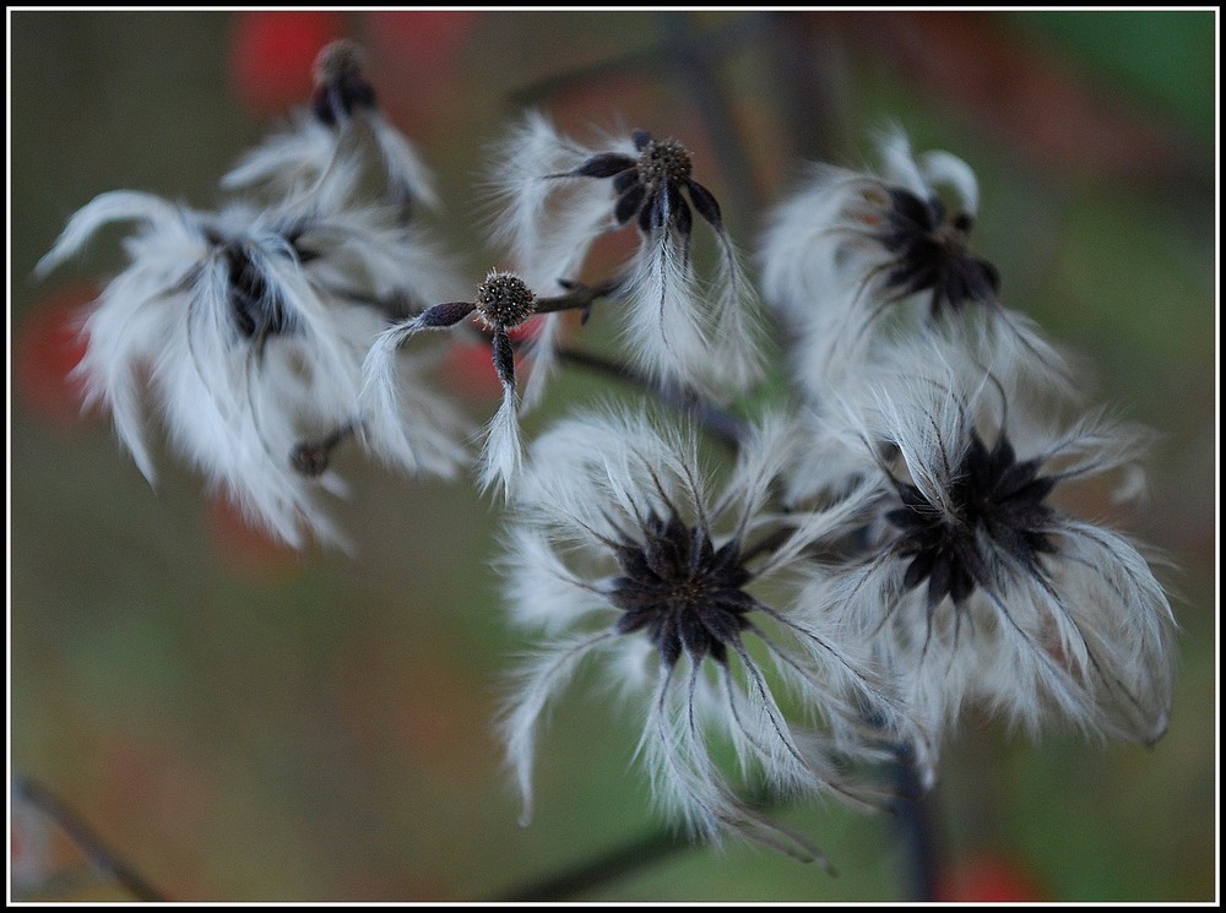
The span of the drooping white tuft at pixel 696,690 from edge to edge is 3.7 centimeters.
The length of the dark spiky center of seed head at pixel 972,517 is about 1.5 centimeters.
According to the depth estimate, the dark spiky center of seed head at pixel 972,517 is 11.1 centimeters from the camera.
